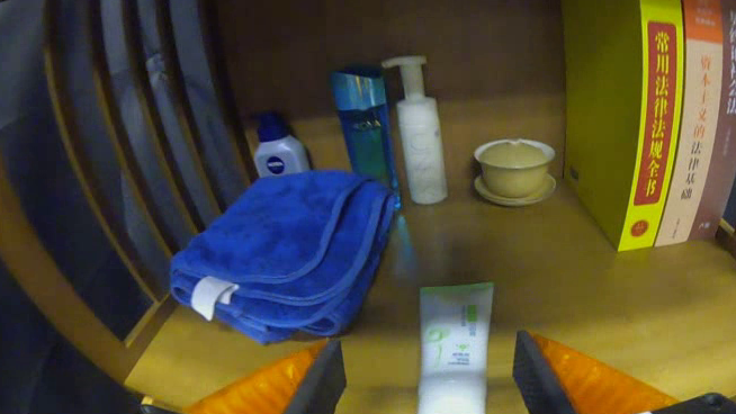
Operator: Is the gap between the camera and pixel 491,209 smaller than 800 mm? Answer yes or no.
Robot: yes
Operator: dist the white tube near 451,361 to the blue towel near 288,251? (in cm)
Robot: 15.4 cm
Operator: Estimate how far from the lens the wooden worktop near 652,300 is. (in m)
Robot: 0.213 m
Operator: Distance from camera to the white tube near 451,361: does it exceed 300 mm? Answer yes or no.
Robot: no
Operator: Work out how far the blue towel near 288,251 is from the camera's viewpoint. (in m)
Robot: 0.280 m
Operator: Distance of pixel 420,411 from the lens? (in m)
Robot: 0.166 m
